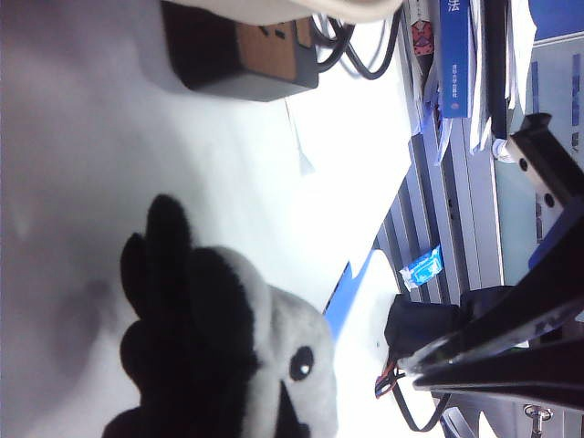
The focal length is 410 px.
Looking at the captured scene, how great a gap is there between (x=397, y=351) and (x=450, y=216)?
0.592 m

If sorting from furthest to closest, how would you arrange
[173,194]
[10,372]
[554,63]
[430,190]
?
1. [430,190]
2. [554,63]
3. [173,194]
4. [10,372]

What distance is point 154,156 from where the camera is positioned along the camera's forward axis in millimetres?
169

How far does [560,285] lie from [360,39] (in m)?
0.289

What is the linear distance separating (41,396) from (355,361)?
10.11 inches

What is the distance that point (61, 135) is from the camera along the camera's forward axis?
0.136 meters

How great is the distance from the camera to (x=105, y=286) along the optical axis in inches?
5.87

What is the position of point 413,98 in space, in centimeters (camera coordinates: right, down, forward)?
(13.9, -14.9, 50.5)

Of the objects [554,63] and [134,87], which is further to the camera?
[554,63]

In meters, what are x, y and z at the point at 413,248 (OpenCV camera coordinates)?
(0.276, 0.069, 1.005)

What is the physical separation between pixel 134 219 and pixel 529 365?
147 mm

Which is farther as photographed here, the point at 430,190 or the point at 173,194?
the point at 430,190

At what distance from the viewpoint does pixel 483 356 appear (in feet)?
0.458

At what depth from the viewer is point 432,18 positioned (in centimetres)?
46.1

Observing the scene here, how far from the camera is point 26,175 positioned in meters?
0.127

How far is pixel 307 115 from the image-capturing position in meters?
0.280

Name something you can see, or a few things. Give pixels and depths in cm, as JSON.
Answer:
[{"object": "octopus", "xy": [297, 332], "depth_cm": 10.9}]

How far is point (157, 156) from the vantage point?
0.170 m
